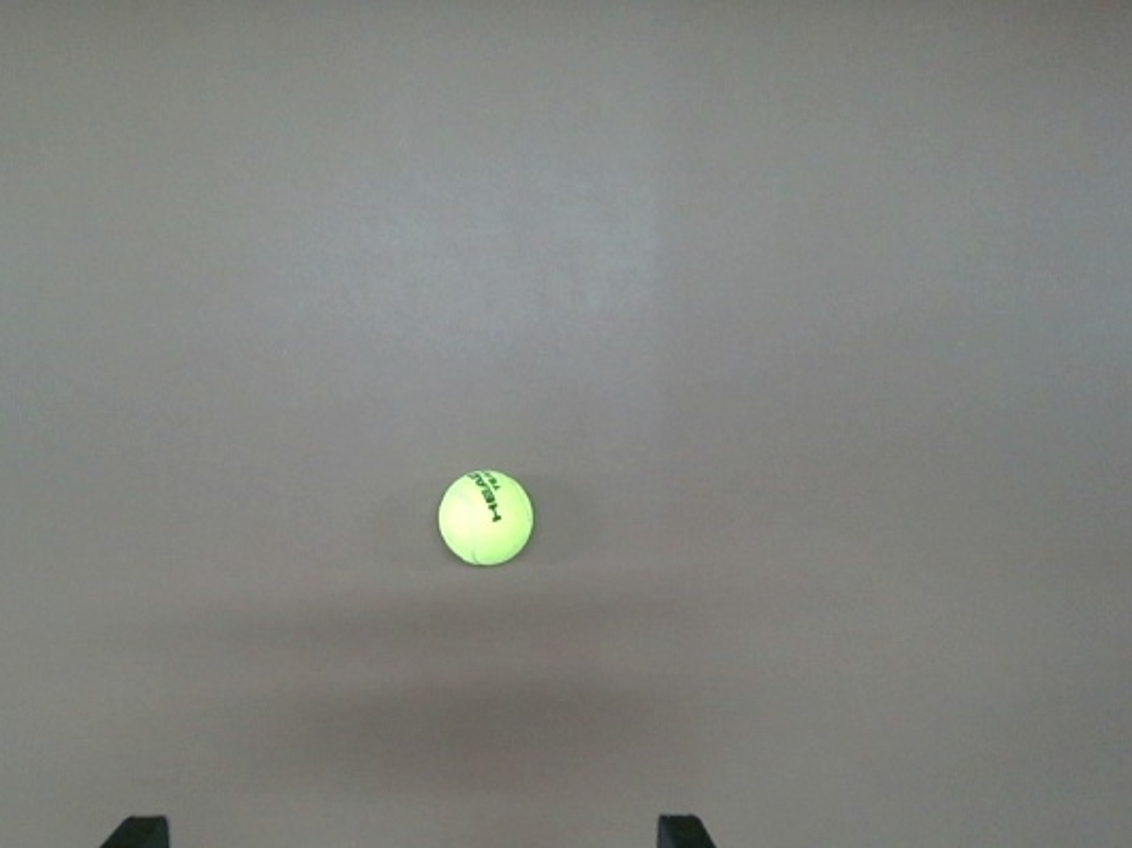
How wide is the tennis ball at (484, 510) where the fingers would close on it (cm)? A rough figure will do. 6 cm
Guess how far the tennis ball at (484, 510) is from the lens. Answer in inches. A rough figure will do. 22 in
